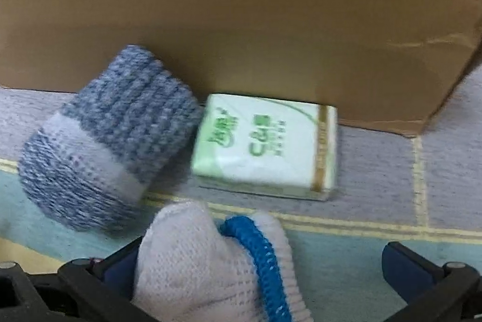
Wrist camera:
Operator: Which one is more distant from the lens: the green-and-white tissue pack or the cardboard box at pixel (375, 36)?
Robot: the green-and-white tissue pack
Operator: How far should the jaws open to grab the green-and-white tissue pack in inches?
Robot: about 2.5 inches
